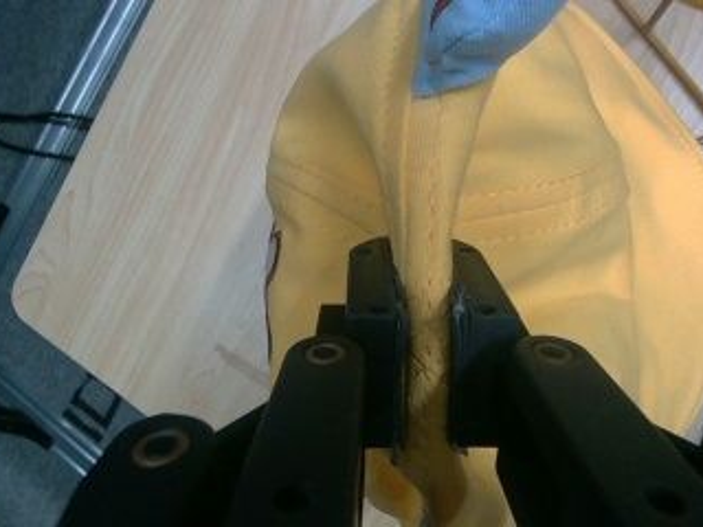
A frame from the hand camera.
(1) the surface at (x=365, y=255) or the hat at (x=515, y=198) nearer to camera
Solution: surface at (x=365, y=255)
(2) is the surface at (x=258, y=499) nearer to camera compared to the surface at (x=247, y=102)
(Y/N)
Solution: Y.
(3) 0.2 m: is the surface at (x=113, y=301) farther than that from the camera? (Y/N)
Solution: Y.
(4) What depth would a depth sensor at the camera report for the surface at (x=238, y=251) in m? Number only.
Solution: 0.366
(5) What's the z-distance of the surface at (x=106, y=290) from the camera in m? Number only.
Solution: 0.395
